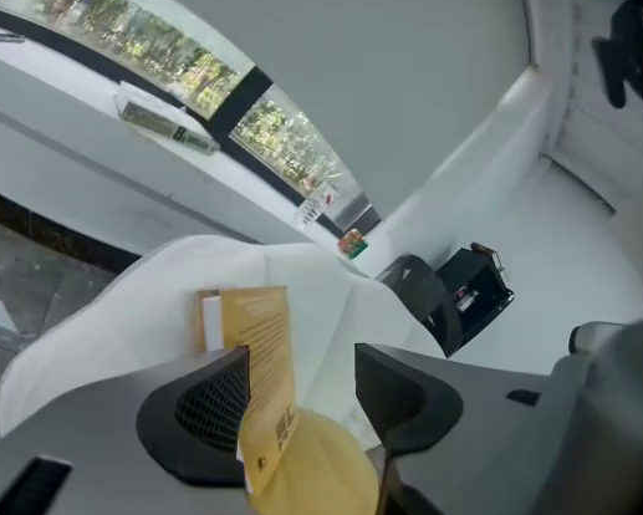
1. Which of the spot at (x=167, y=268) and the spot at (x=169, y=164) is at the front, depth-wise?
That would be the spot at (x=167, y=268).
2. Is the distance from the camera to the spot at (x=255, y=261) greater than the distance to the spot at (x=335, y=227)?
No.
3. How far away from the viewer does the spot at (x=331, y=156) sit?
That's 812 mm.
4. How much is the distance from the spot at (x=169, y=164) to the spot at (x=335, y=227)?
Roughly 866 mm in a straight line.
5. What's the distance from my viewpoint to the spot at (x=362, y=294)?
The camera is 481 mm from the spot at (x=362, y=294).
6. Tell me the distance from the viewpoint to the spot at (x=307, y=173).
The depth is 832 mm.
